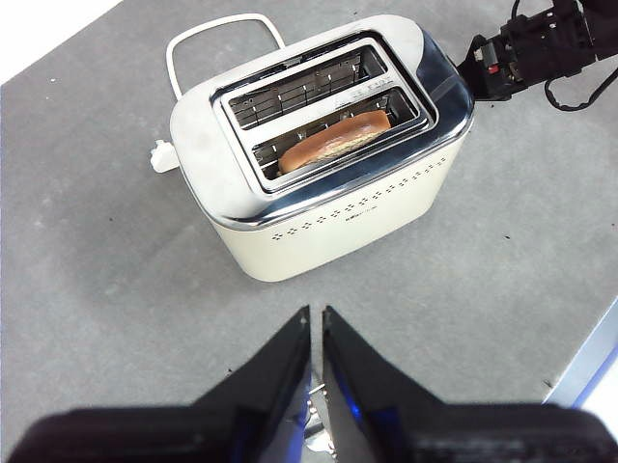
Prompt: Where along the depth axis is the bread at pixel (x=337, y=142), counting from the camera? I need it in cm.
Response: 35.6

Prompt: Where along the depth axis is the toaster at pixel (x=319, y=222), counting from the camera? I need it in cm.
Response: 37.5

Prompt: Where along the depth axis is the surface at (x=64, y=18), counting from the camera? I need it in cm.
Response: 63.5

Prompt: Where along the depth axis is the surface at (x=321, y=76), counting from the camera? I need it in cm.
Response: 40.7

